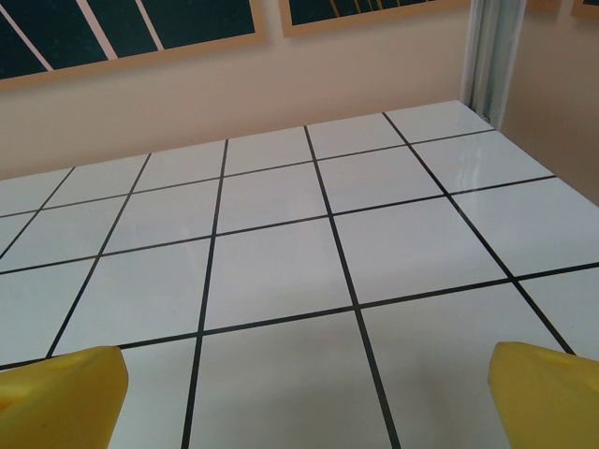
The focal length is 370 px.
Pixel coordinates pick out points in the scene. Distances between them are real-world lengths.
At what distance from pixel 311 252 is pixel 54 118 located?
0.380 meters

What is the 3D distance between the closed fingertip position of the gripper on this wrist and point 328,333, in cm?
13.0

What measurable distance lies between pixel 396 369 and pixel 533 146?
34.8 centimetres

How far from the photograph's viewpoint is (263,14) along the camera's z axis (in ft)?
1.334

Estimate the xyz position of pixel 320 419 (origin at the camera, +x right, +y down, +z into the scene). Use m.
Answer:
(0.010, 0.094, 0.180)

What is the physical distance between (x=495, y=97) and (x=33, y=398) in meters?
0.523

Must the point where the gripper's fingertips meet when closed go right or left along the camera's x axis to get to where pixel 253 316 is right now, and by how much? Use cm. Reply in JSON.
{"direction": "left", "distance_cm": 3.2}

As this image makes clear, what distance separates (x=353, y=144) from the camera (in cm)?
40.7

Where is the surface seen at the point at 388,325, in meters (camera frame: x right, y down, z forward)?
(0.053, 0.057, 0.218)

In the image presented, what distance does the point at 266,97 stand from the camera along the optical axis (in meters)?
0.459

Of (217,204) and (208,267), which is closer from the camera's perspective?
(208,267)

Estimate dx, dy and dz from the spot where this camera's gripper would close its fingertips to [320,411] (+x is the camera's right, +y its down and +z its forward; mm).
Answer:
(9, 57, 90)

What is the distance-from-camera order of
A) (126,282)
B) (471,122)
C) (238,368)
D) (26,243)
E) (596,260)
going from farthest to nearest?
(471,122) → (26,243) → (126,282) → (596,260) → (238,368)

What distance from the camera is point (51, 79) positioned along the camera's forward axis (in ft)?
1.379

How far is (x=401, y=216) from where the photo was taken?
0.970ft

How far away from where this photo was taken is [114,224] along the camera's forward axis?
351 millimetres

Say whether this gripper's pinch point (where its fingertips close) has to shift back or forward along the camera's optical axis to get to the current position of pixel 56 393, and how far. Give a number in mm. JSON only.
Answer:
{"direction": "back", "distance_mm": 24}

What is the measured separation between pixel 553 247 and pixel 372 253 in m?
0.120

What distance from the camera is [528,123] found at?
1.365ft

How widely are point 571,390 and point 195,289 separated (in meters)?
0.234

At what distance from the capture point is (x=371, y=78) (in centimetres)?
46.0

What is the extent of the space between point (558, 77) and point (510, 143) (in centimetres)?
8.2

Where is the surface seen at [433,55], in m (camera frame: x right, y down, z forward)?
(0.166, -0.213, 0.453)

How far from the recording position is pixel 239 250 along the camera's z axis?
29.1cm

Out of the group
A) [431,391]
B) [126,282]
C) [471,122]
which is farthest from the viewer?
[471,122]

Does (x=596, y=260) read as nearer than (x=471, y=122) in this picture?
Yes
